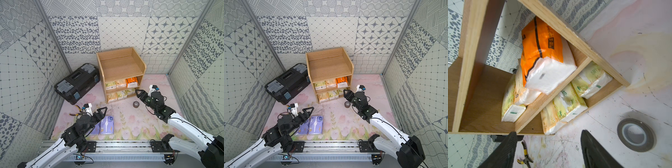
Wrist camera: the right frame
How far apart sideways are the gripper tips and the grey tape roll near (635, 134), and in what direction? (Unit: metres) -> For the grey tape roll near (635, 134): 0.190 metres right.
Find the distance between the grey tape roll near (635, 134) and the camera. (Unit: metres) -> It's roughly 0.203 metres from the lens.
